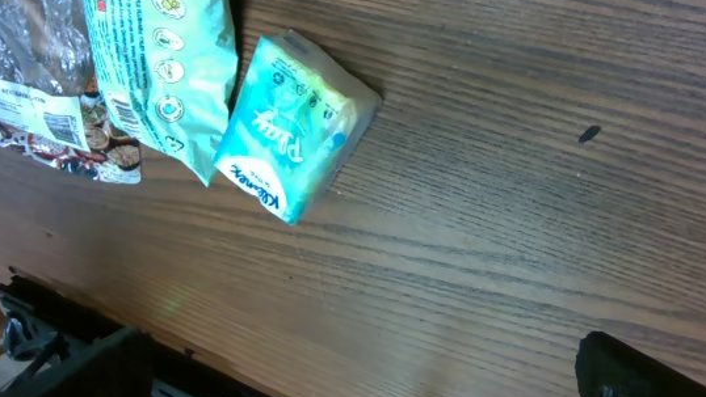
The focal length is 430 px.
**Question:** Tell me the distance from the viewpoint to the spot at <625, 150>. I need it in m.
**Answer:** Approximately 0.16 meters.

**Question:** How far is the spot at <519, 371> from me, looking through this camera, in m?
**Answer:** 0.23 meters.

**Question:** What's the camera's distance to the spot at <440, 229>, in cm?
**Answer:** It's roughly 21 centimeters from the lens.

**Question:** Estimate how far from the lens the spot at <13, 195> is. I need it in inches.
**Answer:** Around 14 inches.

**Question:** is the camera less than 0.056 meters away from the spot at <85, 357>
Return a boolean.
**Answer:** False

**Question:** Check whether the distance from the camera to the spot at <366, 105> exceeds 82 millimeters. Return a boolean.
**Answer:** True

